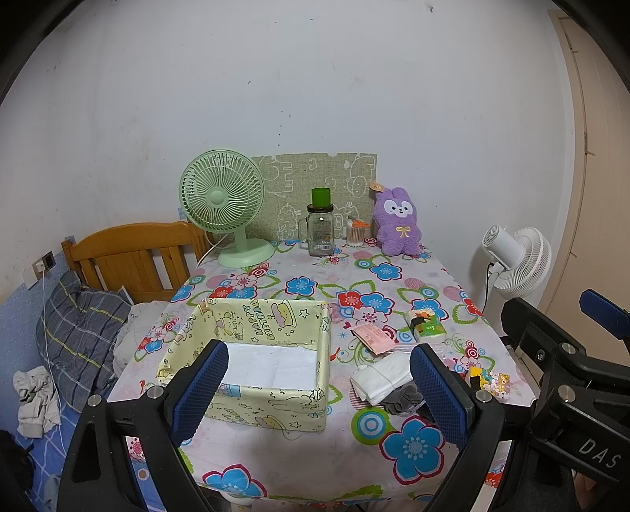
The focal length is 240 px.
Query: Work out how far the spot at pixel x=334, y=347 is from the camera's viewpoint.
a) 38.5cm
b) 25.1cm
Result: a
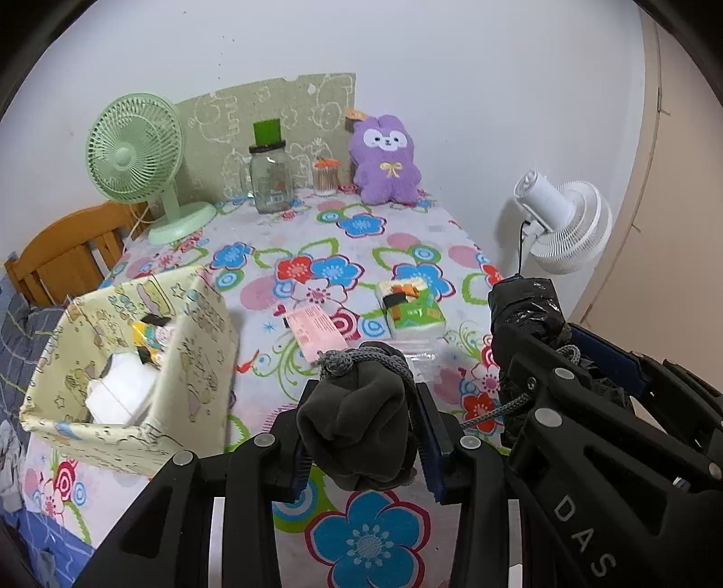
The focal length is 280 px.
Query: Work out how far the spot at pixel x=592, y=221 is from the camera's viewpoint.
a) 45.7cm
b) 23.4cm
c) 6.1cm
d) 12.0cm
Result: a
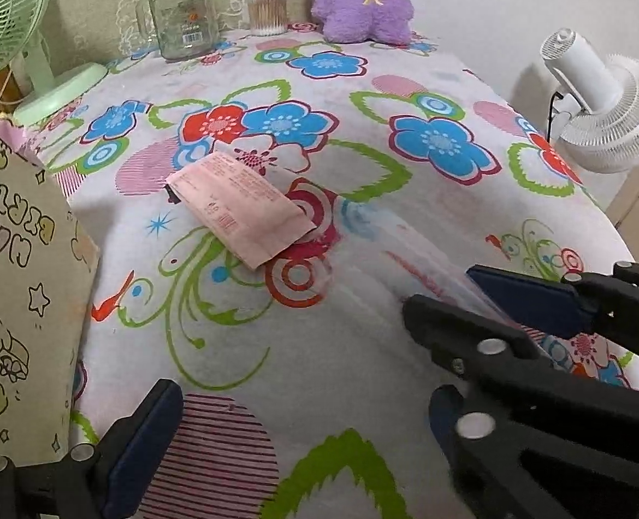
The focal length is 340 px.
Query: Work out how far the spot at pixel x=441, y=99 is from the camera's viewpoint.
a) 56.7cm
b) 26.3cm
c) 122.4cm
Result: b
